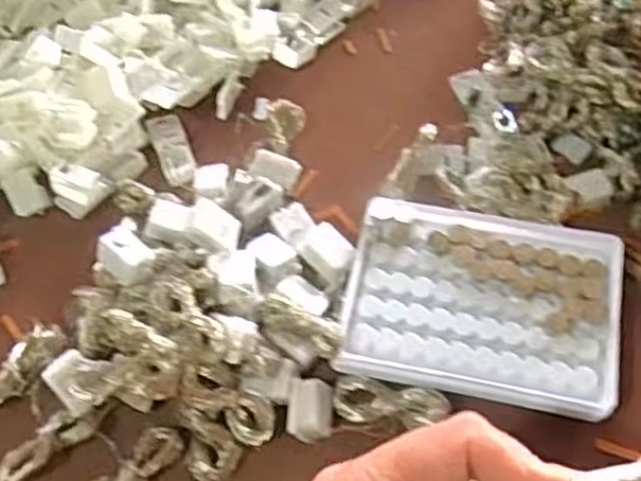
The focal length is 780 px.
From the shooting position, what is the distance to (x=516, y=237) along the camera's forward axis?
1.305 ft

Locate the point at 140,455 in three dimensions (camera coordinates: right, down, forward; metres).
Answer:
(-0.084, 0.100, 0.367)

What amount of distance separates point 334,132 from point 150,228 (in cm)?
13.9

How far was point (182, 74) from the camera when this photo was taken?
48.3 cm

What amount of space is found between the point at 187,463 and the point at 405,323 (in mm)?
123

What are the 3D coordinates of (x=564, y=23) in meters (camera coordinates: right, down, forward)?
(0.153, -0.136, 0.490)

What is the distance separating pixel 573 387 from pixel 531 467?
0.126 meters

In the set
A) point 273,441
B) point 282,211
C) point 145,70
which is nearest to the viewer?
point 273,441

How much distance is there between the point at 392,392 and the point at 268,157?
0.508 ft

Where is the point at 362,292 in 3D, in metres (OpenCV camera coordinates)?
(0.021, 0.026, 0.392)

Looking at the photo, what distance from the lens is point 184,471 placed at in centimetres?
37.0

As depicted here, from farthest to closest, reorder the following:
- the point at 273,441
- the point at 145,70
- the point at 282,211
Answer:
the point at 145,70 > the point at 282,211 > the point at 273,441

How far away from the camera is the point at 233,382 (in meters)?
0.377

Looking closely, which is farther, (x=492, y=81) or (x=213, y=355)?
(x=492, y=81)

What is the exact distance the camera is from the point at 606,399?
0.353 m

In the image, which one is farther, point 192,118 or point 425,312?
point 192,118

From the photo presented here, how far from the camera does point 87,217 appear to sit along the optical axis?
0.453 m

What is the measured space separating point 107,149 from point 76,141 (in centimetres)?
1.8

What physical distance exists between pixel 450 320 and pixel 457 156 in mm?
121

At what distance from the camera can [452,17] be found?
53.3cm

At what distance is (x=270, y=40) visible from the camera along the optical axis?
492mm

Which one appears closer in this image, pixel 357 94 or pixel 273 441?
pixel 273 441

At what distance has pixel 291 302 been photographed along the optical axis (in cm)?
38.1
